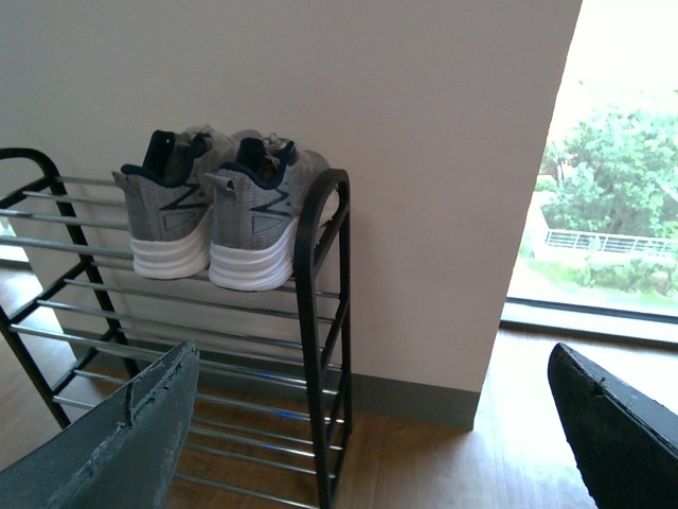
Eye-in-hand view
[INFO] the sneaker @ (262, 188) distance (gripper tips) (centimeters): 30.0
